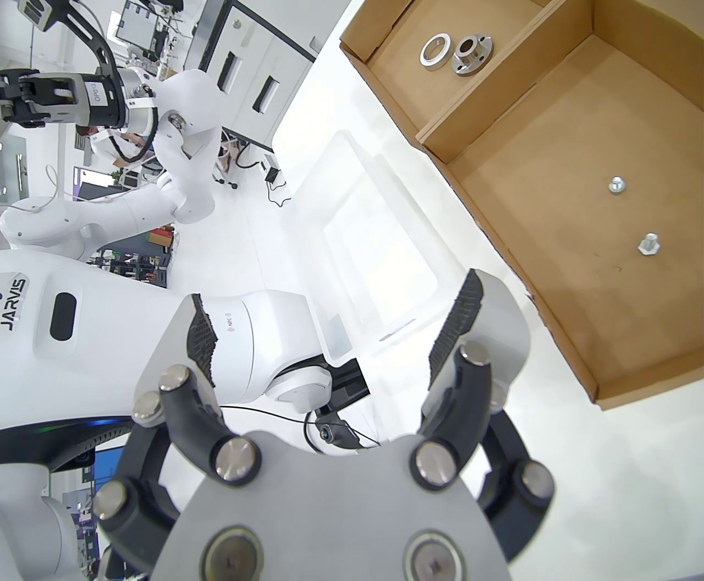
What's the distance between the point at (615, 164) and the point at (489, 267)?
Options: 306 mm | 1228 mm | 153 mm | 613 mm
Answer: 153 mm
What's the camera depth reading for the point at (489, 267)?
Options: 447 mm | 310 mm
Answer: 310 mm
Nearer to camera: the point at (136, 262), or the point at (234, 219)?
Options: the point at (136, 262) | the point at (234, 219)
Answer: the point at (234, 219)
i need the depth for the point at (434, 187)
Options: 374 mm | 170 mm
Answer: 374 mm
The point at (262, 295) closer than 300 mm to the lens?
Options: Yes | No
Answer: No
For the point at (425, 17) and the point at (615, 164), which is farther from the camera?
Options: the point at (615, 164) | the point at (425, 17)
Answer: the point at (425, 17)
